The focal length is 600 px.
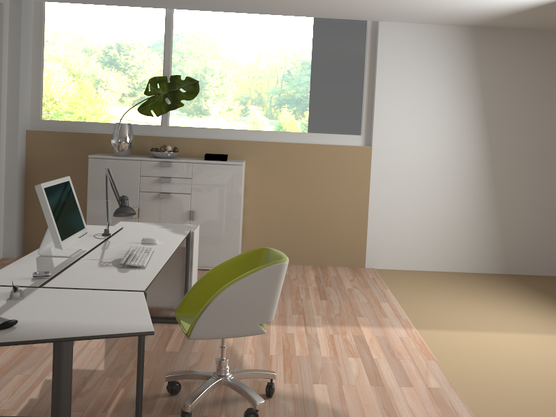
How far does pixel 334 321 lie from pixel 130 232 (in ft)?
5.58

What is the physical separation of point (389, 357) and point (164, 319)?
5.46ft

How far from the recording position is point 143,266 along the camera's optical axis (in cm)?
335

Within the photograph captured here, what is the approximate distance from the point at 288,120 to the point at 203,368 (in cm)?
325

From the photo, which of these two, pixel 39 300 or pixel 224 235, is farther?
pixel 224 235

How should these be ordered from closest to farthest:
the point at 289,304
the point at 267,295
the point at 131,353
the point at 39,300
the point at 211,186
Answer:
the point at 39,300 < the point at 267,295 < the point at 131,353 < the point at 289,304 < the point at 211,186

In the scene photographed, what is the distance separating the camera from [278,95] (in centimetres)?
634

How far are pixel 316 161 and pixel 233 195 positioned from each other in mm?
978

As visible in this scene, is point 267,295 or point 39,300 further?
point 267,295

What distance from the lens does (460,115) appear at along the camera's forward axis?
20.6 ft

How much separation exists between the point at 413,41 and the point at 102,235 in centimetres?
382

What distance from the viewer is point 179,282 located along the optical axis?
15.0 feet

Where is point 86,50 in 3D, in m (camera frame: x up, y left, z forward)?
(1.67, 2.02, 6.26)

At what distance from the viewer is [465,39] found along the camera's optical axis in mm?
6151

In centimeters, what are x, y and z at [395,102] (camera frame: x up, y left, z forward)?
(112, -124, 625)

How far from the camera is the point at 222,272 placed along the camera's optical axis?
342cm

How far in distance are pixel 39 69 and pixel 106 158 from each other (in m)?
1.28

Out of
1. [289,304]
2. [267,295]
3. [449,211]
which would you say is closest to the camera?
[267,295]

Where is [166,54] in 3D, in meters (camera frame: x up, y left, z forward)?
(1.63, 1.17, 6.25)

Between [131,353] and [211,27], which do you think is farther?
[211,27]

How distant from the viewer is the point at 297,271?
6.24 m

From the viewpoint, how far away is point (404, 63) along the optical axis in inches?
244

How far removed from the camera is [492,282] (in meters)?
6.14
